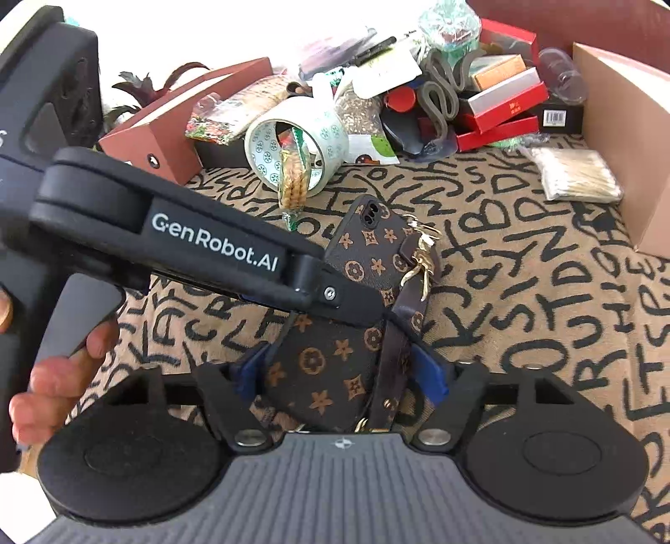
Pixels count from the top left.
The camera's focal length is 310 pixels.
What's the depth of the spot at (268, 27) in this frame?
43.3 centimeters
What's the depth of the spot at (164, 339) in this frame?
21.0 centimeters
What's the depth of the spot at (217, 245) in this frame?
7.3 centimeters
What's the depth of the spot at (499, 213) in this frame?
23.2 centimeters
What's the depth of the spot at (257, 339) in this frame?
19.7 centimeters
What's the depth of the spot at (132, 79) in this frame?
48.6 centimeters
